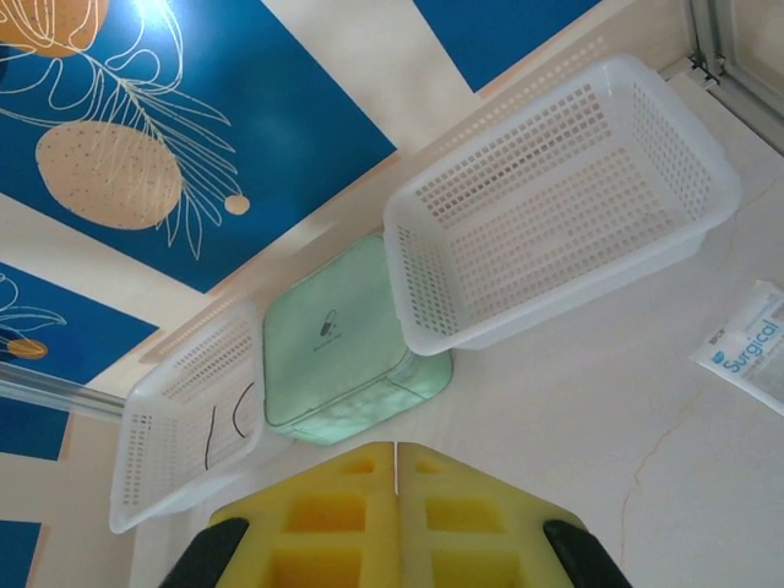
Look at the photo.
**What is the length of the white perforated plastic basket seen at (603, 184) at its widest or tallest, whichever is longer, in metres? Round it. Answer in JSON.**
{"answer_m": 0.35}

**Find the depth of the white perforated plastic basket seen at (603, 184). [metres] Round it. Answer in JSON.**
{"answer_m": 0.59}

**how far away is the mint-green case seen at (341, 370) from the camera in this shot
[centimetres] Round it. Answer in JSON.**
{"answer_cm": 60}

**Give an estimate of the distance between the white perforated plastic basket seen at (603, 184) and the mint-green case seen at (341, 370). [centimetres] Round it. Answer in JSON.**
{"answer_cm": 40}

